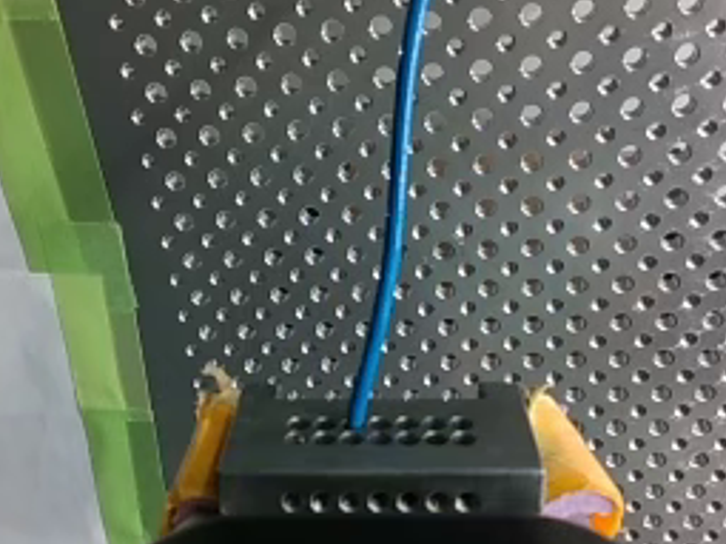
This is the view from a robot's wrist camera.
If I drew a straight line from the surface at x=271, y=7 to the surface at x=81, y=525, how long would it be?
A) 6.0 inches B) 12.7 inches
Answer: B)
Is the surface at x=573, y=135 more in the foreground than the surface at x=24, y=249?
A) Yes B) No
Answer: A)
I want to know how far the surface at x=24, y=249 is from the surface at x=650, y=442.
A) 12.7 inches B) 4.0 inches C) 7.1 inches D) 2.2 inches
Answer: A)
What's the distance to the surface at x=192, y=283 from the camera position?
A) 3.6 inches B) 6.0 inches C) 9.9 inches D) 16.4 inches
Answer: D)
